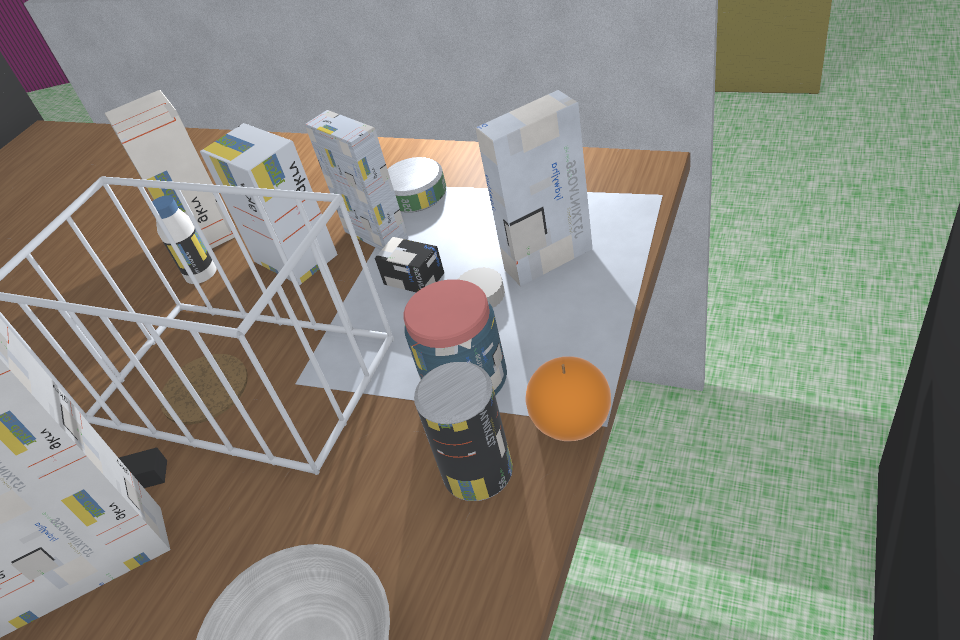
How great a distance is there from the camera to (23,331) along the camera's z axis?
1009 mm

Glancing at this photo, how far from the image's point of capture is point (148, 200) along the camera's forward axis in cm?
84.4

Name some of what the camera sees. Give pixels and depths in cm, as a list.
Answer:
- coaster (204,388): 86.9 cm
- bottle (184,240): 97.1 cm

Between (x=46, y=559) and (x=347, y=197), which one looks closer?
(x=46, y=559)

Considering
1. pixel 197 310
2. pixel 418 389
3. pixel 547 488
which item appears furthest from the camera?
pixel 197 310

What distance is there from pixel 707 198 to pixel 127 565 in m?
0.933

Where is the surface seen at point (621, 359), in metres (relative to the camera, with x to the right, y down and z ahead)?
(0.144, 0.040, 0.798)

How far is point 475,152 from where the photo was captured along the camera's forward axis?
44.10 inches

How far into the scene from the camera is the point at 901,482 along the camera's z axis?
110.2 centimetres

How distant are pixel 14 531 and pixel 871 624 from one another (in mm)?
1139

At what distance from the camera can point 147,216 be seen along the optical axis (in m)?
1.154

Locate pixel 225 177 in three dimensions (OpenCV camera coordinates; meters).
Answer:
(-0.294, -0.165, 0.909)

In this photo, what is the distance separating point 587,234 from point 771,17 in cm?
151.5

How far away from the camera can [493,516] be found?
2.283 ft

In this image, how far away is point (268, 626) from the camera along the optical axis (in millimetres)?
652

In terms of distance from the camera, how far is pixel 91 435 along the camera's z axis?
0.664m

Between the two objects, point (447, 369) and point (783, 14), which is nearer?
point (447, 369)

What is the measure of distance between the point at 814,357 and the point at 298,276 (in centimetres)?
106.1
